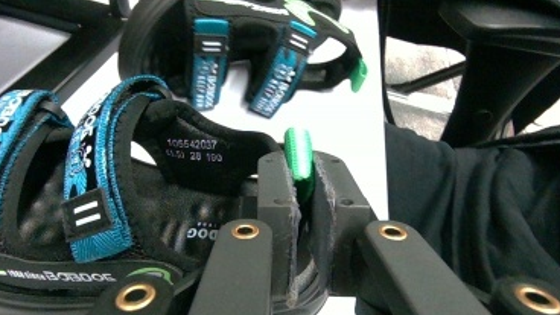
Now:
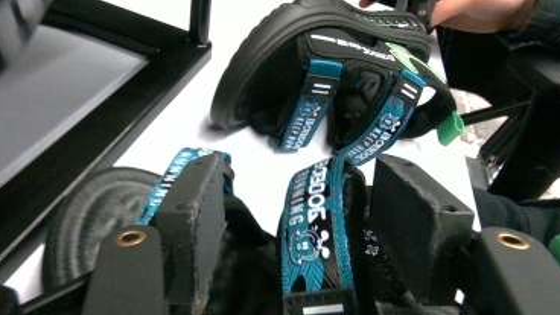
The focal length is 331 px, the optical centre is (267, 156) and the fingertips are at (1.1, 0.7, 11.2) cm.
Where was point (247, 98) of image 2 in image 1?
[152, 62]
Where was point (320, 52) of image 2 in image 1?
[207, 12]
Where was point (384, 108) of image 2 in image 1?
[276, 60]
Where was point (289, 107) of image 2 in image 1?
[189, 66]
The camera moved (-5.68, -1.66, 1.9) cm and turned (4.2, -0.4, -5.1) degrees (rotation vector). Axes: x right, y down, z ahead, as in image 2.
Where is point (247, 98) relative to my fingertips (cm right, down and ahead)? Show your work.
In image 1: (152, 62)
Lens distortion: small
With the camera's turn undone = (152, 62) rotated by (-4.2, 0.4, 5.1) degrees = (164, 78)
Disparity in x = 164 − 247 = -83 px
Pixels from centre = 164 − 267 = -103 px
Depth = (focal length × move right − pixels from centre × move ahead) ÷ disparity = (331 × (-5.68) − (-103) × 1.9) ÷ (-83) = (-1880.08 − (-195.7)) ÷ (-83) = -1684.38 ÷ (-83) = 20.3 cm
Right of the camera = (x − centre x) × depth ÷ focal length = (247 − 267) × 20.3 ÷ 331 = -1.2 cm
Down from the camera = (y − centre y) × depth ÷ focal length = (98 − 156) × 20.3 ÷ 331 = -3.6 cm
Offset = (right, down, depth) − fingertips = (-1.2, -3.6, 20.3) − (1.1, 0.7, 11.2) = (-2.3, -4.3, 9.1) cm
If I closed now, would that point be between the fingertips? no
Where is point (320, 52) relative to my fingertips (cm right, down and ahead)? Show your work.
In image 1: (207, 12)
Lens distortion: small
With the camera's turn undone = (207, 12) rotated by (-4.2, 0.4, 5.1) degrees = (223, 36)
Disparity in x = 223 − 320 = -97 px
Pixels from centre = 223 − 267 = -44 px
Depth = (focal length × move right − pixels from centre × move ahead) ÷ disparity = (331 × (-5.68) − (-44) × 1.9) ÷ (-97) = (-1880.08 − (-83.6)) ÷ (-97) = -1796.48 ÷ (-97) = 18.5 cm
Right of the camera = (x − centre x) × depth ÷ focal length = (320 − 267) × 18.5 ÷ 331 = 3.0 cm
Down from the camera = (y − centre y) × depth ÷ focal length = (52 − 156) × 18.5 ÷ 331 = -5.8 cm
Offset = (right, down, depth) − fingertips = (3.0, -5.8, 18.5) − (1.1, 0.7, 11.2) = (1.9, -6.5, 7.3) cm
If I closed now, would that point be between the fingertips? no
